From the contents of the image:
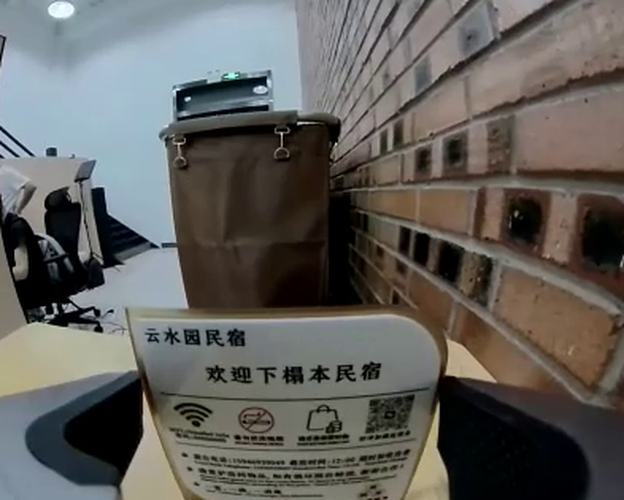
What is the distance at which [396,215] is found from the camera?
416 mm

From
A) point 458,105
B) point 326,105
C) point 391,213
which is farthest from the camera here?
point 326,105

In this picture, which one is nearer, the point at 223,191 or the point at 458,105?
the point at 458,105

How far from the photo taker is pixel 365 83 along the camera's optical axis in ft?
1.66

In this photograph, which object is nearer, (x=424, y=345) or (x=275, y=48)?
(x=424, y=345)

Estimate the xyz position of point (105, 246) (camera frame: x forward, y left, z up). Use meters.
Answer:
(2.825, 3.062, 0.081)

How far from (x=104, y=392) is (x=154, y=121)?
5.09m

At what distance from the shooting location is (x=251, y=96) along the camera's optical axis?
3732 mm

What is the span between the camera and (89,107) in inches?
125.94

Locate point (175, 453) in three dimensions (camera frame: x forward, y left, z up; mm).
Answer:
(67, 53, -81)

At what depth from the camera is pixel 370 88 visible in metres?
0.48

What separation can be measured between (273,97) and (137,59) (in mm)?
2846

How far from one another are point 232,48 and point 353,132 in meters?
4.50

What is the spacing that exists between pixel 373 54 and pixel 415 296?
49.1 cm

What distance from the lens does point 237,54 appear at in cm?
345.3

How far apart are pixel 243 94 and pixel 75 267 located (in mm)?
3839

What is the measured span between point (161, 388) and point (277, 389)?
0.138 feet

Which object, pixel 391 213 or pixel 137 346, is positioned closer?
pixel 137 346

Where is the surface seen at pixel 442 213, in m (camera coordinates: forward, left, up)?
(0.274, -0.158, 0.045)

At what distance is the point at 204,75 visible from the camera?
348.4 centimetres

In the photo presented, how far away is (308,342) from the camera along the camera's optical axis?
0.07 m

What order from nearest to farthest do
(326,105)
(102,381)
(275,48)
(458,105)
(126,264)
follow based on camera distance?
(102,381) < (458,105) < (326,105) < (126,264) < (275,48)

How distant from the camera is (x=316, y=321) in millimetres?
70
